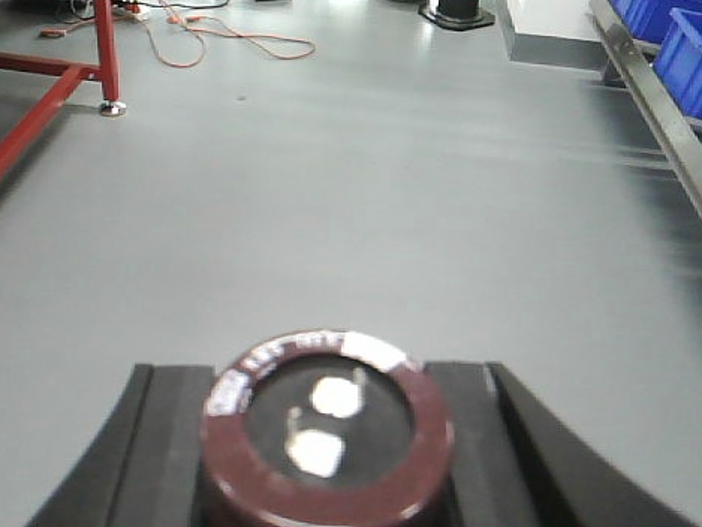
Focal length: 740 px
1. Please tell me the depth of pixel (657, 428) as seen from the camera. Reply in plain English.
The depth is 5 ft.
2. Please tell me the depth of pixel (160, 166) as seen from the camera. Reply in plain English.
The depth is 7 ft.
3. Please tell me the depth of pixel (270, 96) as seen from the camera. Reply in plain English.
The depth is 8 ft.
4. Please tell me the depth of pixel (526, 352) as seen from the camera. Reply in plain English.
The depth is 5 ft.
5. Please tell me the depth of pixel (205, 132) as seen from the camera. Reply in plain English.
The depth is 7 ft.
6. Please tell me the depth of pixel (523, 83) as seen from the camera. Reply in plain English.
The depth is 9 ft.
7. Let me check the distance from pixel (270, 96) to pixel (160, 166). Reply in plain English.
Roughly 2 ft in a straight line.
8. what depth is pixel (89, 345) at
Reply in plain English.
It's 5 ft away.
